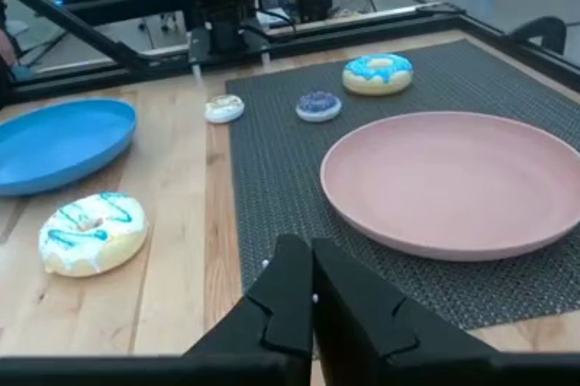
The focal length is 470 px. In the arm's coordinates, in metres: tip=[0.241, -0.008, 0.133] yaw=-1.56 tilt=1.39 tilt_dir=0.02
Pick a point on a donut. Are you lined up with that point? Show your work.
Donut: at (93, 234)
Spot straight below the gripper: below the picture
Error right in the picture ≈ -0.150 m
Error up in the picture ≈ 0.192 m
Picture right, in the arm's axes = (cos(yaw), sin(yaw)) = (cos(-1.56), sin(-1.56)) = (0.011, -1.000)
Picture up, in the arm's axes = (-sin(yaw), cos(yaw)) = (1.000, 0.011)
Move = error right · picture right + error up · picture up = -0.150 · (0.011, -1.000) + 0.192 · (1.000, 0.011) = (0.190, 0.152) m
Target = tip + move = (0.241, -0.008) + (0.190, 0.152) = (0.431, 0.144) m
Length of the move = √(0.190² + 0.152²) = 0.243 m
Lined up (within 0.02 m)? 0.243 ≥ 0.02, so no
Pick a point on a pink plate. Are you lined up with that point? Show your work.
Pink plate: at (460, 186)
Spot straight below the gripper: below the picture
Error right in the picture ≈ 0.135 m
Error up in the picture ≈ 0.234 m
Picture right, in the arm's axes = (cos(yaw), sin(yaw)) = (cos(-1.56), sin(-1.56)) = (0.011, -1.000)
Picture up, in the arm's axes = (-sin(yaw), cos(yaw)) = (1.000, 0.011)
Move = error right · picture right + error up · picture up = 0.135 · (0.011, -1.000) + 0.234 · (1.000, 0.011) = (0.235, -0.132) m
Target = tip + move = (0.241, -0.008) + (0.235, -0.132) = (0.476, -0.140) m
Length of the move = √(0.235² + (-0.132)²) = 0.270 m
Lined up (within 0.02 m)? 0.270 ≥ 0.02, so no
